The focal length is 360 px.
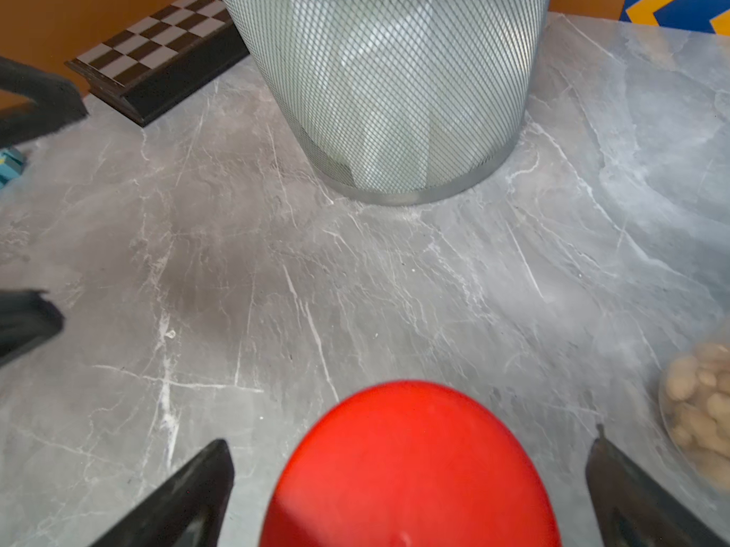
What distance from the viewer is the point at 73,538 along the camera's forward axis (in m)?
0.231

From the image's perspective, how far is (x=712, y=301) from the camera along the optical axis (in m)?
0.198

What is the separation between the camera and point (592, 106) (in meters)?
0.304

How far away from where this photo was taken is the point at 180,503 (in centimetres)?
8.2

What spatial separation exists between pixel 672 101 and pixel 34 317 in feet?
1.429

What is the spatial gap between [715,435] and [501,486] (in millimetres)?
140

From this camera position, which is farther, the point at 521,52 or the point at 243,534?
the point at 521,52

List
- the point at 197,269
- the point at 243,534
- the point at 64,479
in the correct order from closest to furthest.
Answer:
1. the point at 243,534
2. the point at 64,479
3. the point at 197,269

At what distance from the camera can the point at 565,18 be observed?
0.385 meters

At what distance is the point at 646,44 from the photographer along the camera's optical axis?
0.331 m

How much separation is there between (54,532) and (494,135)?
0.365 m

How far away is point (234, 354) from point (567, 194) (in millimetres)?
272

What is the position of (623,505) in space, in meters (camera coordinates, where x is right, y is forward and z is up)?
(0.059, 0.077, -0.049)

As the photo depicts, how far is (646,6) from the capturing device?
13.74 inches

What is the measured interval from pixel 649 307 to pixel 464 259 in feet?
0.398

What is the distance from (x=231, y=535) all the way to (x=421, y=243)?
202 mm

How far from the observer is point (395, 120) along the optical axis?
233 millimetres

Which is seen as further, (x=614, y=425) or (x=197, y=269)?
(x=197, y=269)

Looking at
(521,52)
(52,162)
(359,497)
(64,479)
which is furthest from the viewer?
(52,162)

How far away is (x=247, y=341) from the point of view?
267 mm

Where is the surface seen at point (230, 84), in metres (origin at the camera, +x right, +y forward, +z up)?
(-0.165, 0.463, 0.223)

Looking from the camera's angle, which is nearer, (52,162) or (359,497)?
(359,497)

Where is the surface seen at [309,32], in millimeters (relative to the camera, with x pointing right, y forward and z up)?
(-29, 197, 125)
